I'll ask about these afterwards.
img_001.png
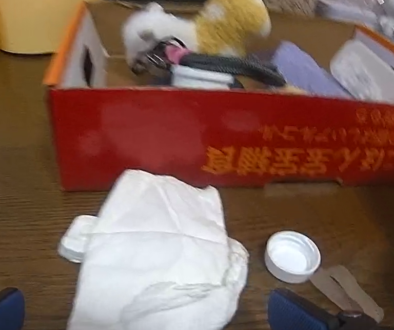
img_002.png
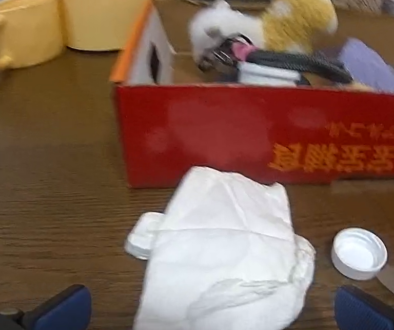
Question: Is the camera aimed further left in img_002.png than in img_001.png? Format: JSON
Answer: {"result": "yes"}

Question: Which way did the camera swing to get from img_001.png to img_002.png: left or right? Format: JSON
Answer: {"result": "left"}

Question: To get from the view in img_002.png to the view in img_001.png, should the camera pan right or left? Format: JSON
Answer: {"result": "right"}

